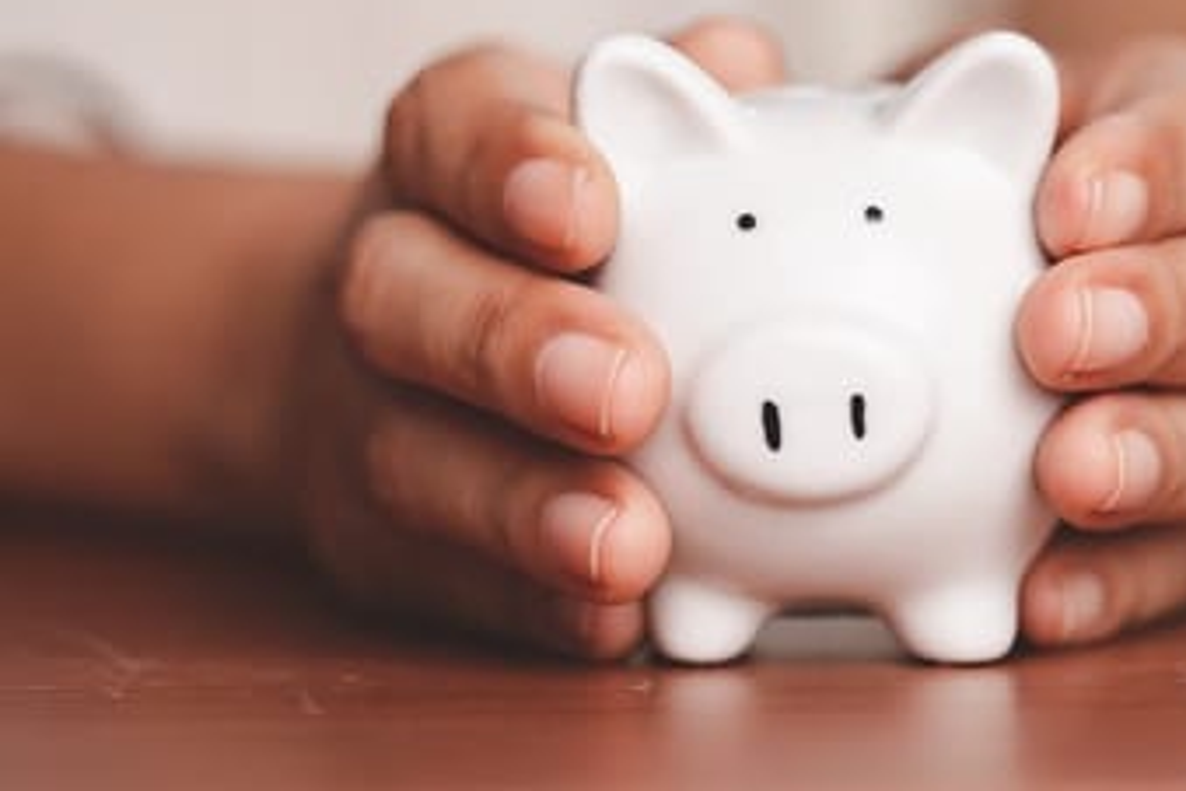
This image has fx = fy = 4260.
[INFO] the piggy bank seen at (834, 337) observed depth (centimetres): 59.9
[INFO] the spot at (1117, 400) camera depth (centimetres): 62.6
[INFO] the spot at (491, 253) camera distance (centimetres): 63.3
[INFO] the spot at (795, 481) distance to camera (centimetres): 60.4
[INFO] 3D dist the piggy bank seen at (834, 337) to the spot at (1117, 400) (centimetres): 5.0
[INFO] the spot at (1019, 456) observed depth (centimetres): 61.6
